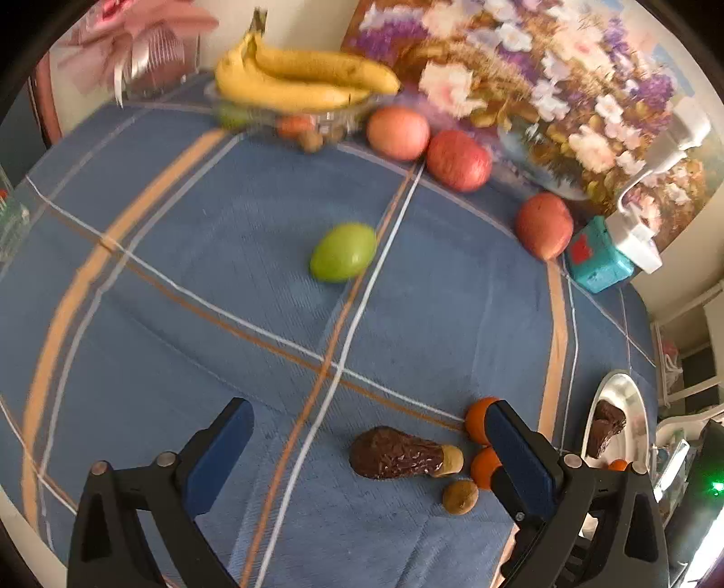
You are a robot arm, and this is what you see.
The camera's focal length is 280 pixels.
What's the camera depth reading for the brown longan at 459,496? No need to be exact.

146 millimeters

Camera-wise, the brown date at 402,455 or the spot at pixel 313,329, which is closer?

the brown date at 402,455

How do the spot at pixel 203,471 and the spot at pixel 474,282 compare, which is closer to the camera?

the spot at pixel 203,471

farther from camera: the spot at pixel 497,394 or the spot at pixel 536,205?

the spot at pixel 536,205

